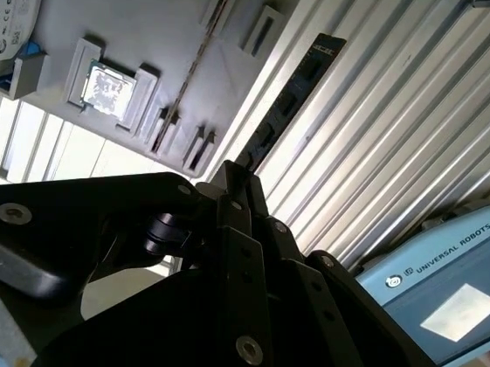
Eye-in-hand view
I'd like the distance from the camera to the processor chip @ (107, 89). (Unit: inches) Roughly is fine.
11

